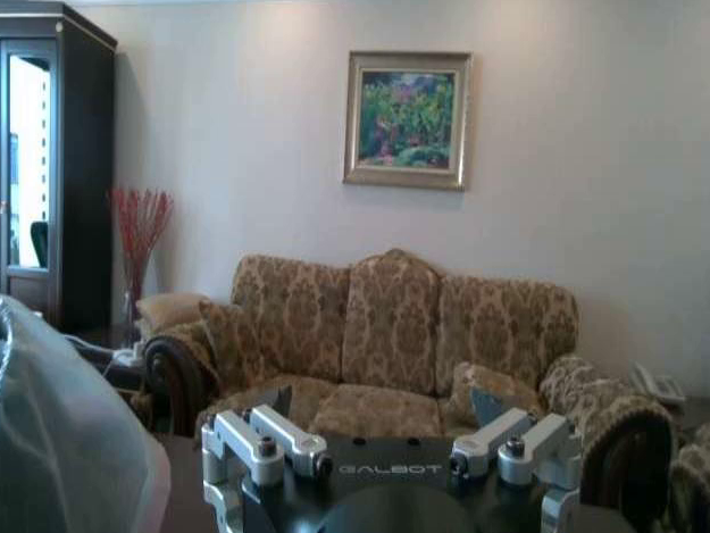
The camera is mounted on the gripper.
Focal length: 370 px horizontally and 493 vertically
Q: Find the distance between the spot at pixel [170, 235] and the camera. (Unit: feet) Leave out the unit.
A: 9.0
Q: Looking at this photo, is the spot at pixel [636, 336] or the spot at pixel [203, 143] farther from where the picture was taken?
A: spot at pixel [203, 143]
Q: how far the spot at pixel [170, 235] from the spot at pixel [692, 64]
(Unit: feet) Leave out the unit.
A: 11.5
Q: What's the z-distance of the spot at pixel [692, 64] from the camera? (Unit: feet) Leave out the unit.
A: 7.1
